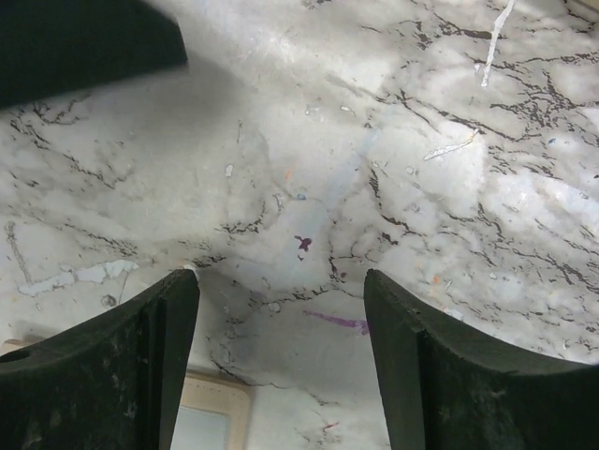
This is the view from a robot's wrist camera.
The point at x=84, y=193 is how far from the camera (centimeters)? 15.6
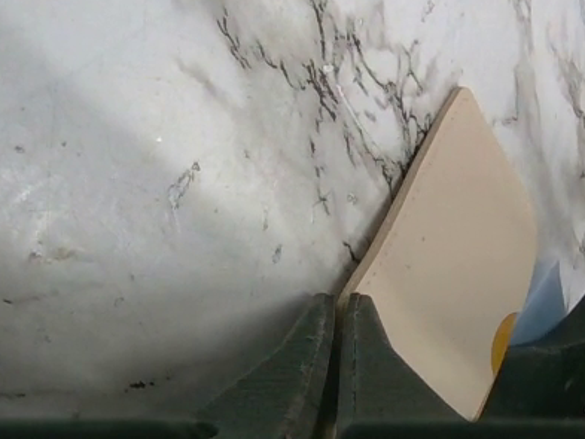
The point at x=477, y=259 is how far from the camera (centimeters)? 19.6
